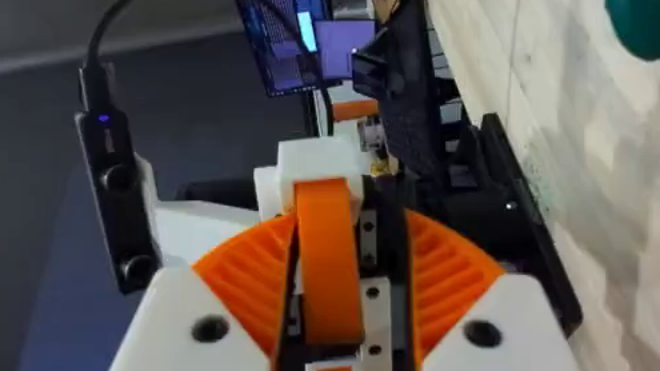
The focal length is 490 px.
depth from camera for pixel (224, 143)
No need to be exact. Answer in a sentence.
The z-distance from the camera to pixel (224, 143) is 9 feet.
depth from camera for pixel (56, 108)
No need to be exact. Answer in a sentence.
The z-distance from the camera to pixel (56, 108) is 8 feet.
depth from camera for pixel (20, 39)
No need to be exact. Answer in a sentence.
The z-distance from the camera to pixel (20, 39) is 9 feet.
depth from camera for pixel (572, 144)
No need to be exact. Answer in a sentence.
The z-distance from the camera to pixel (572, 144) is 1 foot.
